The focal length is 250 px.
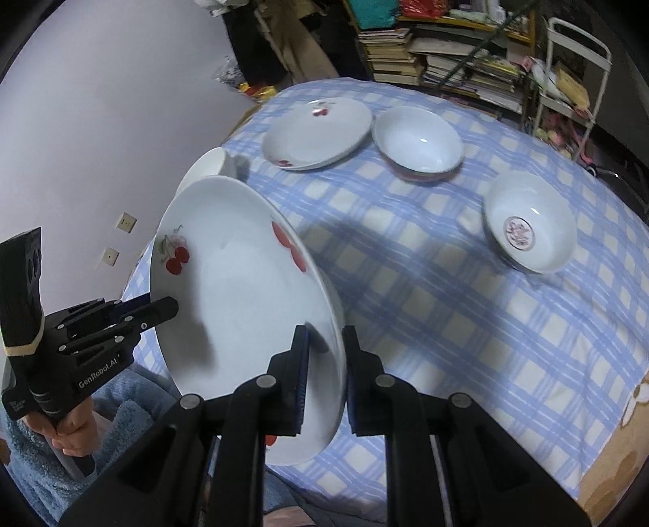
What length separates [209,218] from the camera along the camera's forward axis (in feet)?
0.51

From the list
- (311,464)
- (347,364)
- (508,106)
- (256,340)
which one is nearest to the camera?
(347,364)

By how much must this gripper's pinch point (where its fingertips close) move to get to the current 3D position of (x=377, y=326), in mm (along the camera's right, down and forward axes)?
(54, 22, 117)

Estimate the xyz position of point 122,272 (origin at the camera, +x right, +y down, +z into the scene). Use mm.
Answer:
(-1106, 18, 1049)

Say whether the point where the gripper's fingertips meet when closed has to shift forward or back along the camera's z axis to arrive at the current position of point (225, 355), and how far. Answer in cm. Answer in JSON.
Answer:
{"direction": "forward", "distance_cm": 3.9}

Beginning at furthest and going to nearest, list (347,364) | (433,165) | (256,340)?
(433,165) → (256,340) → (347,364)

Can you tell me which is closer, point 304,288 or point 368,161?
point 304,288

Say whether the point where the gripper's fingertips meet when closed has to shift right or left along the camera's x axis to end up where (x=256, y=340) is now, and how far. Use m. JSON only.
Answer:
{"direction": "left", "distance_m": 0.044}

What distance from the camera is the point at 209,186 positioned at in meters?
0.14

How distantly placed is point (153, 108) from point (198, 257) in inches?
45.30

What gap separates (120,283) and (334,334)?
58.86 inches

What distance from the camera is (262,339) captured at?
0.15 m

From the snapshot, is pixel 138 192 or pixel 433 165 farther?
pixel 138 192

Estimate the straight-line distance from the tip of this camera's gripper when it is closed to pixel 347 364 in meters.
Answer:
0.04

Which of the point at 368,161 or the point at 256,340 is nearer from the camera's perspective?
the point at 256,340

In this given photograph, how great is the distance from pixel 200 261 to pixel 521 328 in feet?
0.97

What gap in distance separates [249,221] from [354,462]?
25.8cm

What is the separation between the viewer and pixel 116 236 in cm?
94.0

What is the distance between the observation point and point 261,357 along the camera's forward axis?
14.9 cm

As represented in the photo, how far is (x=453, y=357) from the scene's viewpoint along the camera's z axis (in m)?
0.21

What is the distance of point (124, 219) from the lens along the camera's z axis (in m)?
0.94

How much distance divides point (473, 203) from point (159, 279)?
1.080ft

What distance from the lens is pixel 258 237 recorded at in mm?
139

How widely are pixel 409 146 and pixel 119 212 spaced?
4.198 feet

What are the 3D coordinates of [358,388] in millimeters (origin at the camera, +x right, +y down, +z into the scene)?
(12, 40, 76)

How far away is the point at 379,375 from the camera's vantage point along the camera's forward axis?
7.9cm

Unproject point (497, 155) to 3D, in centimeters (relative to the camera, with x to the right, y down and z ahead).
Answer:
(23.5, -15.4, 25.2)
